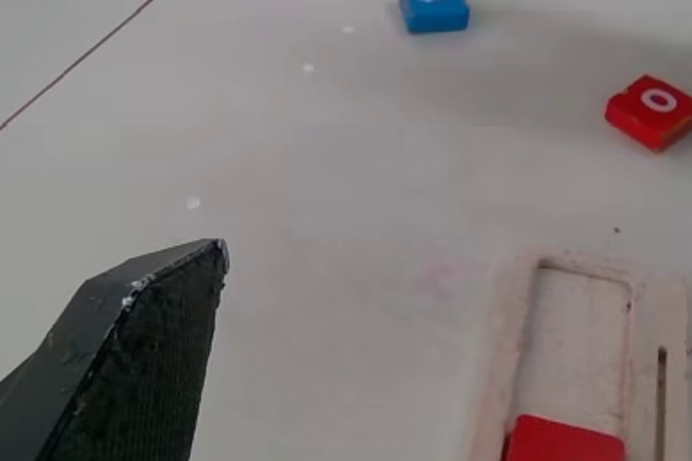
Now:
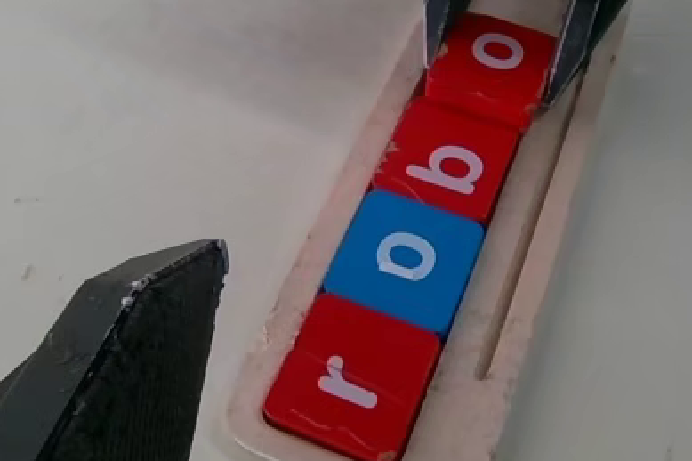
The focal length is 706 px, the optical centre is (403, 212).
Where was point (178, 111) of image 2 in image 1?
[276, 442]
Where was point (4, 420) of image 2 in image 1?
on the gripper
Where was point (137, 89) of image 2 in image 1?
[231, 420]
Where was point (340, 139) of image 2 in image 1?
out of view
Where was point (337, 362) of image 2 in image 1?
out of view
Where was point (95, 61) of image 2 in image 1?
hidden
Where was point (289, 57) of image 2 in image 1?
[376, 371]
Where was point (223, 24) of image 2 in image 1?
[305, 337]
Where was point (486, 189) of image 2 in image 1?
out of view
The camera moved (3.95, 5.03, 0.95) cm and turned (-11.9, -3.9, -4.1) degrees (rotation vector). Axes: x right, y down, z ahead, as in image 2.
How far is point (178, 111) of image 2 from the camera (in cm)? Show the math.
In image 1: (276, 442)
Lens distortion: small
Corrected for the turn = (276, 442) rotated by (11.9, 3.9, 4.1) degrees = (319, 279)
Shift in y = 279 - 111 = 168 px
Pixels from centre = 279 - 212 = 67 px
Depth = (focal length * move down - pixels from centre * move ahead) / shift = (706 * 5.03 - 67 * 0.95) / 168 = (3551.18 - 63.65) / 168 = 3487.53 / 168 = 20.8 cm
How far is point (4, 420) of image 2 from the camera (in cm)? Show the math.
In image 1: it moves with the camera, so can't triangulate
Depth ~ 6.0 cm
